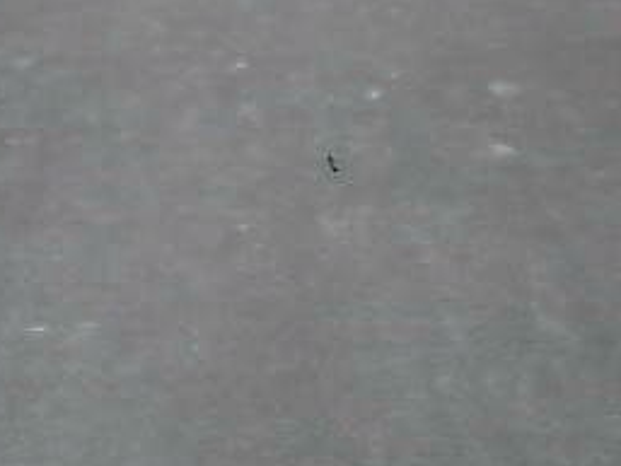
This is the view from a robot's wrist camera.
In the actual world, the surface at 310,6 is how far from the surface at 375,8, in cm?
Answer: 3.9
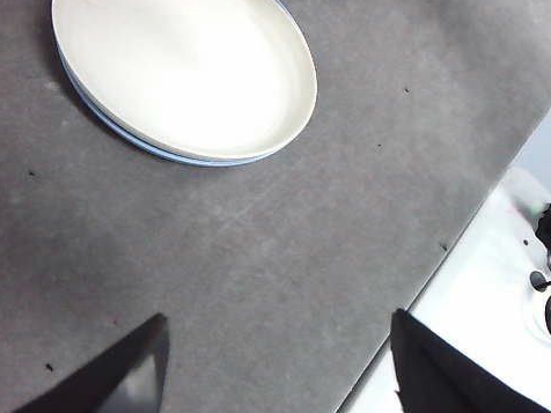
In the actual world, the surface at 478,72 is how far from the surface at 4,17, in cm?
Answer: 46.4
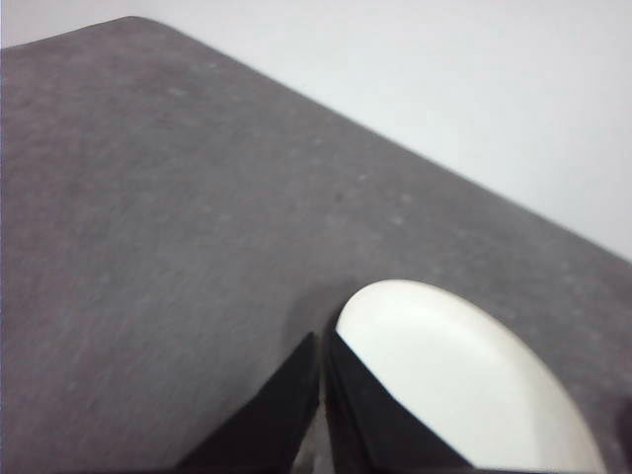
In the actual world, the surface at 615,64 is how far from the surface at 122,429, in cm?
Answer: 75.0
